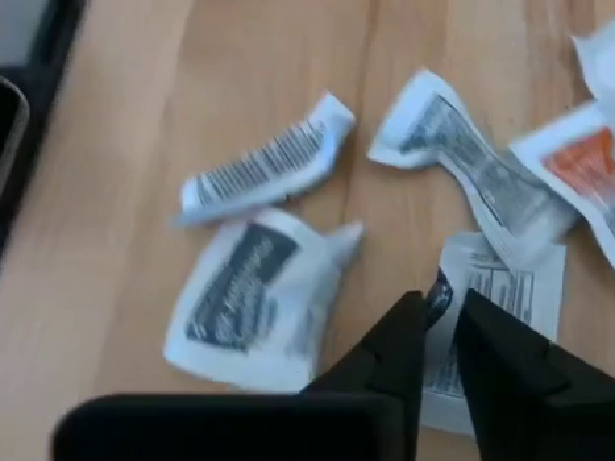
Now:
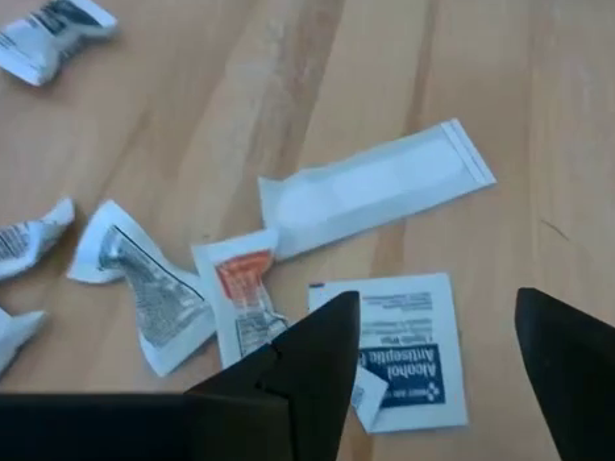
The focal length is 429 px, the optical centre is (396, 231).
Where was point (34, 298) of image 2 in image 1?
[335, 211]
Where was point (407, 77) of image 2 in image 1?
out of view
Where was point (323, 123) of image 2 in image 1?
out of view
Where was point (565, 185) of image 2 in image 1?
out of view
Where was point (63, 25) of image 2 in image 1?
out of view
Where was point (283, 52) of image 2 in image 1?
out of view
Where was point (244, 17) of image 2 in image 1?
out of view
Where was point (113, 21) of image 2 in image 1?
out of view
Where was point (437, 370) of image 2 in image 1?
out of view
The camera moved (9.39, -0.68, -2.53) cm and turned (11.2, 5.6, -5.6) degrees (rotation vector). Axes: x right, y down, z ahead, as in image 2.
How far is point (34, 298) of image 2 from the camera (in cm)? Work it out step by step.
In image 1: (335, 211)
Lens distortion: small
Corrected for the turn = (335, 211) rotated by (-11.2, -5.6, 5.6) degrees = (289, 288)
Disparity in x = 289 − 34 = 255 px
Pixels from centre = 289 − 396 = -107 px
Depth = (focal length × move right − pixels from centre × move ahead) / disparity = (429 × 9.39 − (-107) × (-2.53)) / 255 = (4028.31 − 270.71) / 255 = 3757.6 / 255 = 14.7 cm
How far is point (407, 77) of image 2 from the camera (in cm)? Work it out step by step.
In image 1: out of view, so can't triangulate
Estimated depth ≈ 19.4 cm
